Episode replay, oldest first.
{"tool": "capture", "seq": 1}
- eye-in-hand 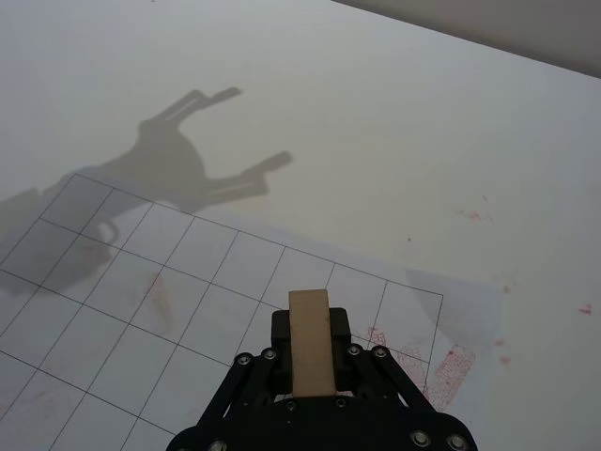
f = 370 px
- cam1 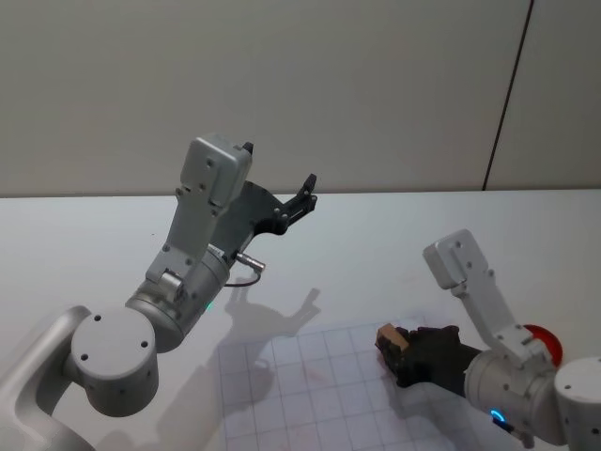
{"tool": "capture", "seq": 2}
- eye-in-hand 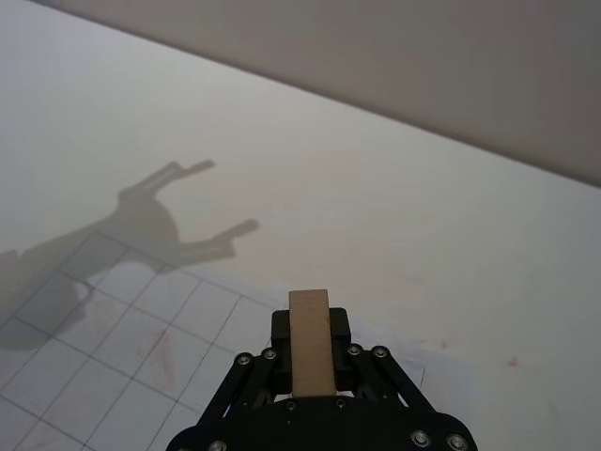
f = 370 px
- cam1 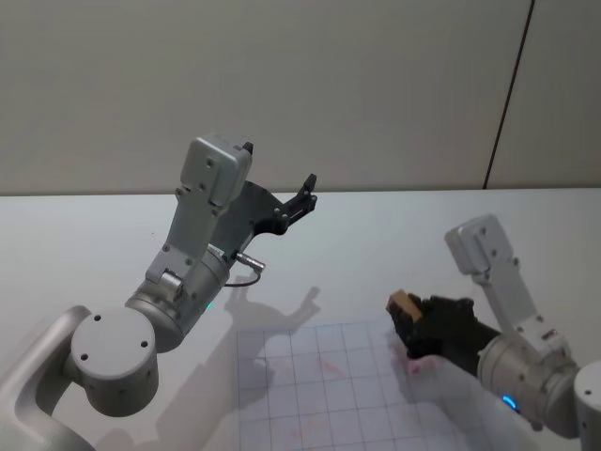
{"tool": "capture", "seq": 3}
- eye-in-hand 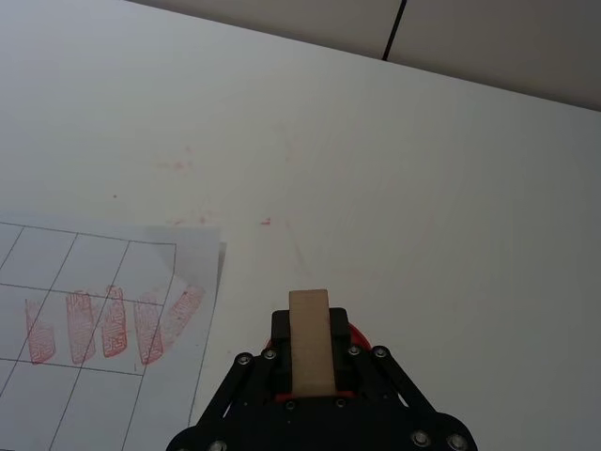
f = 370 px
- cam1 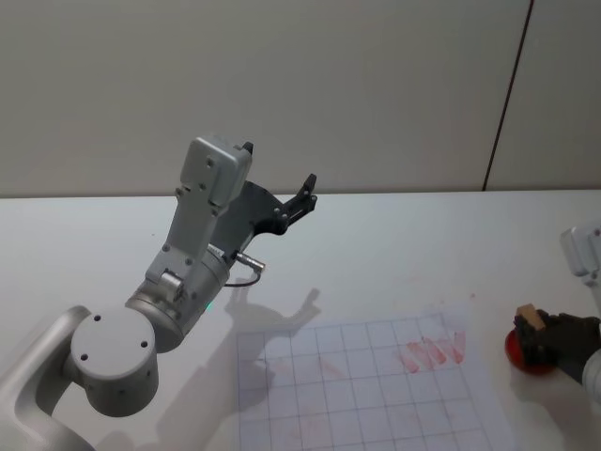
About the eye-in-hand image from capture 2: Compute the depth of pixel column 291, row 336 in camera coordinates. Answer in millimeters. 152
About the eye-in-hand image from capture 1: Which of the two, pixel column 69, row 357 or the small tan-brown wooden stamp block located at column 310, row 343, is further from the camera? pixel column 69, row 357
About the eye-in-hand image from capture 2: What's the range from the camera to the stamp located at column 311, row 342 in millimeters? 150
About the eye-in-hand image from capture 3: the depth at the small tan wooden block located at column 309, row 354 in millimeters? 147
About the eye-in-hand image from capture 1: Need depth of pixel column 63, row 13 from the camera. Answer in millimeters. 370
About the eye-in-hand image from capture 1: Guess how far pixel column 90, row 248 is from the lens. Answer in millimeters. 251
